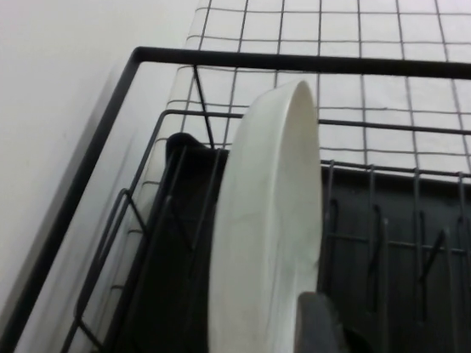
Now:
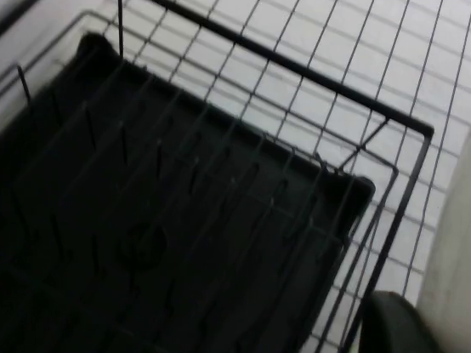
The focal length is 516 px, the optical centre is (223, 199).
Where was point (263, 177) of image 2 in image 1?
[434, 223]
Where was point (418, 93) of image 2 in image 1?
out of view
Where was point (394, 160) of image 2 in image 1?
out of view
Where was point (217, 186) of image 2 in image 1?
[386, 254]
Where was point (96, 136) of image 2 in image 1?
hidden
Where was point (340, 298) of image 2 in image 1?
out of view
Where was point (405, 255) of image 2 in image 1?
out of view
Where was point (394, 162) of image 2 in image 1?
out of view
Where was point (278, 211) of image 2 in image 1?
out of view
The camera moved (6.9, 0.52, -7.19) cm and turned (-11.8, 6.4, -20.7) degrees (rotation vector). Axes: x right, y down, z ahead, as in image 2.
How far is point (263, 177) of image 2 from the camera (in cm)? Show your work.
Same point in image 1: (434, 223)
Lens distortion: small
Without the rotation = (434, 223) rotated by (11.8, -6.4, 20.7) degrees = (368, 180)
Shift in x = 368 − 263 = 105 px
Pixels from centre = 368 − 223 = 145 px
Depth = (focal length × move right − pixels from centre × move ahead) / shift = (516 × 6.9 − 145 × (-7.19)) / 105 = (3560.4 − (-1042.55)) / 105 = 4602.95 / 105 = 43.8 cm
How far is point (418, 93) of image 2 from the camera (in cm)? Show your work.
Same point in image 1: out of view, so can't triangulate
Depth ≈ 52.7 cm
